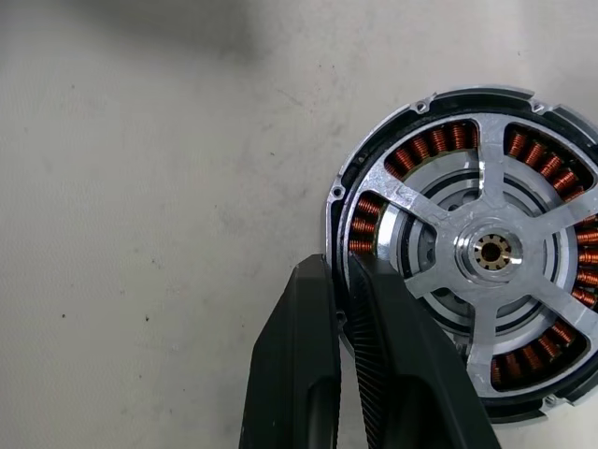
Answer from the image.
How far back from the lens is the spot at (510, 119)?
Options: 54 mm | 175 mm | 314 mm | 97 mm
97 mm
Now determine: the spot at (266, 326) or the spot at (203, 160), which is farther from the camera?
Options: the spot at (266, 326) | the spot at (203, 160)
the spot at (203, 160)
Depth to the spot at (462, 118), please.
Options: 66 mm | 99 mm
99 mm
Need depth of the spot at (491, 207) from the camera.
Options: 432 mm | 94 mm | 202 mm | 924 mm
94 mm
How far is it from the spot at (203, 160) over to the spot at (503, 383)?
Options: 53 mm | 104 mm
104 mm
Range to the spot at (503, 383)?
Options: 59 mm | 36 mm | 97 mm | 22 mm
97 mm
